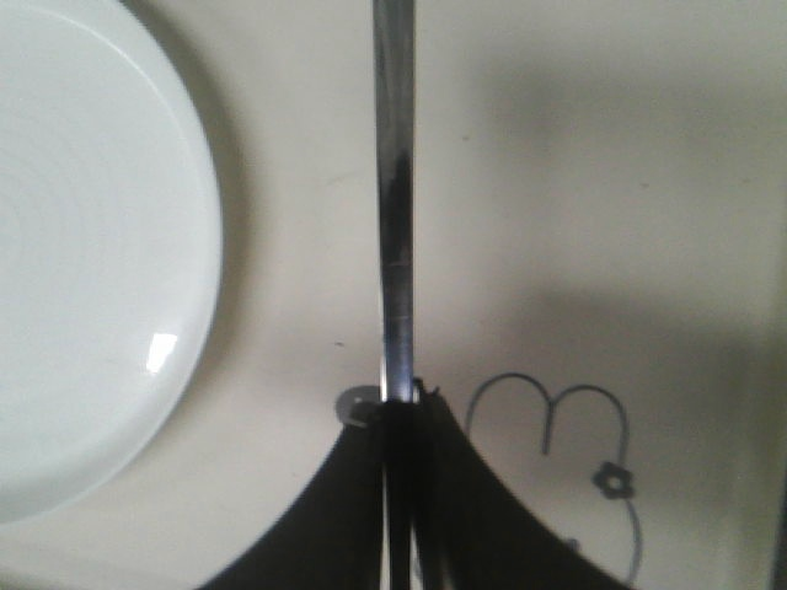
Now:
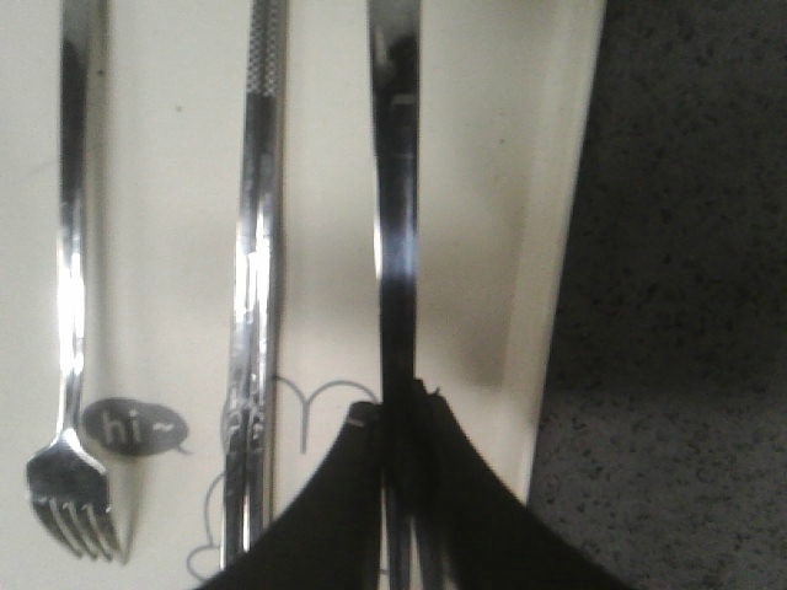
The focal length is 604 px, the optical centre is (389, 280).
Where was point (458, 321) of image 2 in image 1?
[703, 335]
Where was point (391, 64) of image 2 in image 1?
moved
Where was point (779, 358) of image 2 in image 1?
out of view
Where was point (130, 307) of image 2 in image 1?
hidden
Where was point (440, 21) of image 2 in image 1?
[703, 81]
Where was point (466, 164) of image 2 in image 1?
[719, 195]
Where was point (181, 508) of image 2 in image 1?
hidden
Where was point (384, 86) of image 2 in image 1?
moved
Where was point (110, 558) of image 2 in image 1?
hidden
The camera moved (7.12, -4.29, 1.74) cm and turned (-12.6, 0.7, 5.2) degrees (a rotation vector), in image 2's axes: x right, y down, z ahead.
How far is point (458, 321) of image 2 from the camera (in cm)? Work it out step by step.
Same point in image 1: (703, 335)
Lens distortion: small
With the camera's turn undone = (703, 335) rotated by (12.6, -0.7, -5.2) degrees = (694, 173)
Shift in x = 694 - 458 = 236 px
Pixels from centre = 694 - 389 = 305 px
Depth = (focal length · move right - pixels from centre · move ahead) / shift = (604 · 7.12 - 305 · 1.74) / 236 = (4300.48 - 530.7) / 236 = 3769.78 / 236 = 16.0 cm
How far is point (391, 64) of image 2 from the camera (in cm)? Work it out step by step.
Same point in image 1: it moved, so can't triangulate
Estimated depth ≈ 8.3 cm
